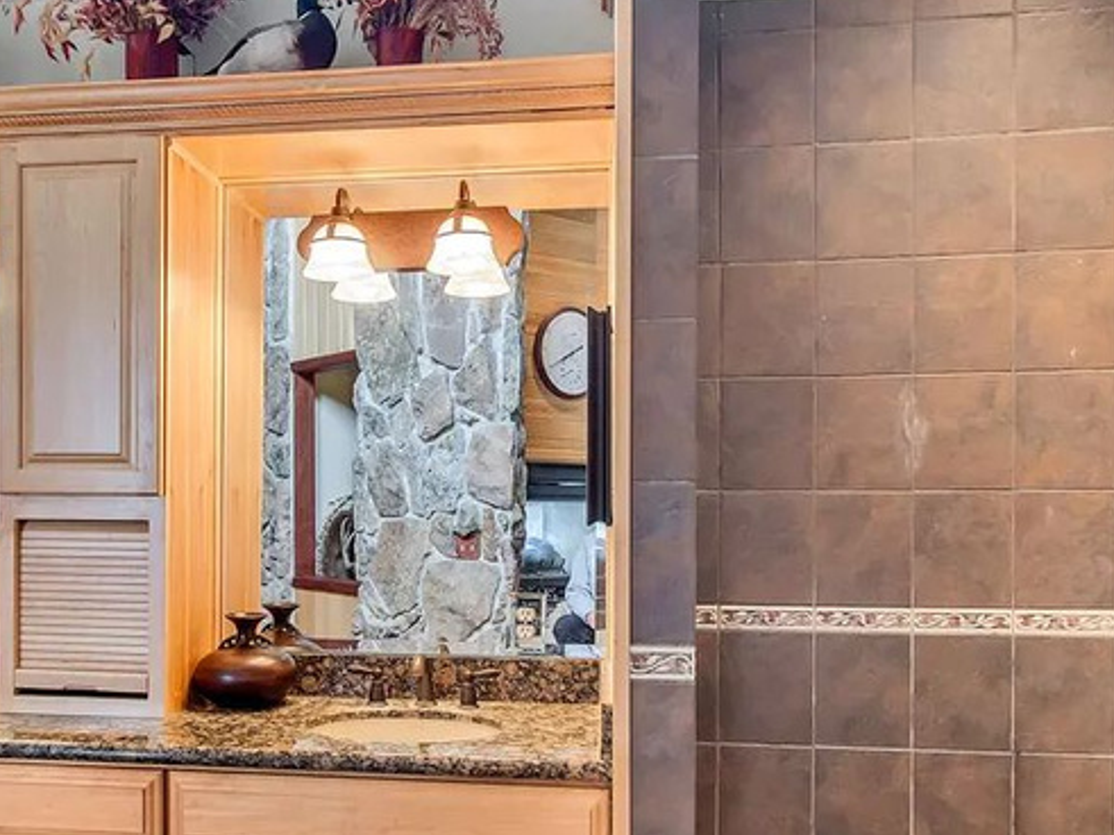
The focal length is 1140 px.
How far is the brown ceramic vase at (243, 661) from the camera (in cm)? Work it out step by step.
Endpoints: (191, 670), (297, 669)
Actual size ≈ 21.3 cm
Size in the image = √((297 − 191)² + (670 − 669)²) = 106 px
Depth = focal length × actual size / size in the image = 1140 × 21.3 / 106 = 229.1 cm
